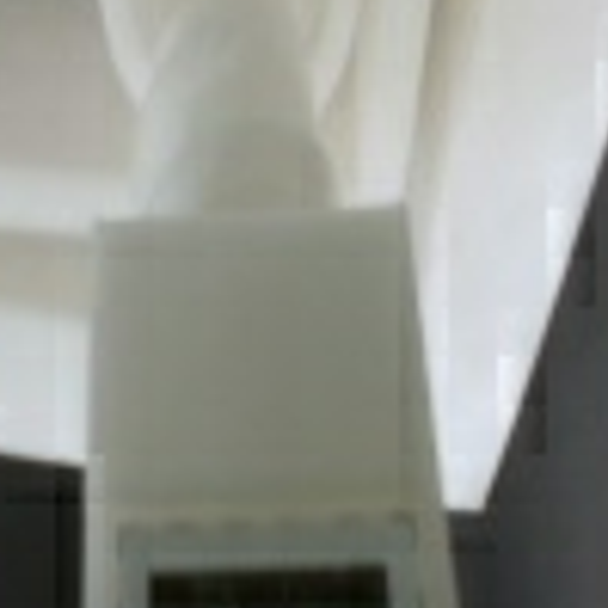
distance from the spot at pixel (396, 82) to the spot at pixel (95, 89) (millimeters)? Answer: roughly 44 mm
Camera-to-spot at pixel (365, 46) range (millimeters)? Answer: roughly 130 mm
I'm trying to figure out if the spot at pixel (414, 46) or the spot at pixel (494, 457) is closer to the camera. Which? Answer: the spot at pixel (414, 46)
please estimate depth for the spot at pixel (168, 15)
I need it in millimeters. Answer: roughly 127 mm
